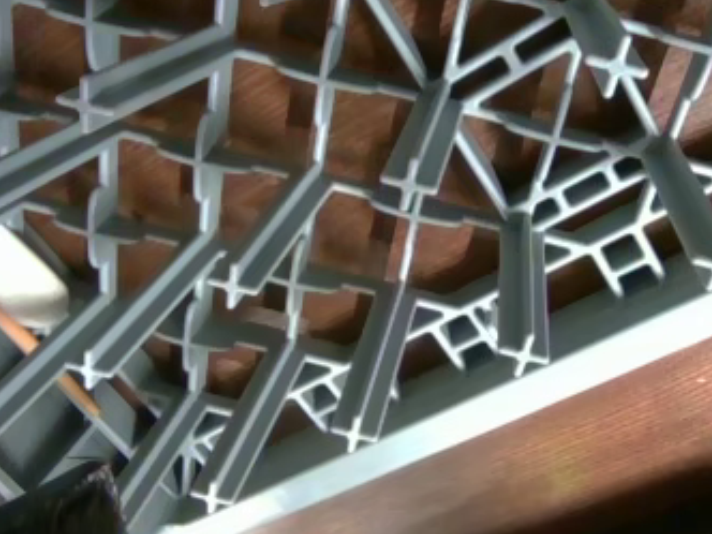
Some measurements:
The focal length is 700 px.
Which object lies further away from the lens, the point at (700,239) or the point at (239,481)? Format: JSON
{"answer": "point at (239,481)"}
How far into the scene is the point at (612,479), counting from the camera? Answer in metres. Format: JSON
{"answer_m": 0.304}
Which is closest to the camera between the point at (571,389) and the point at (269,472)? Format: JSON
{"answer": "point at (571,389)"}
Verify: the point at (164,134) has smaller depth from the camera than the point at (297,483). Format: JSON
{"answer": true}
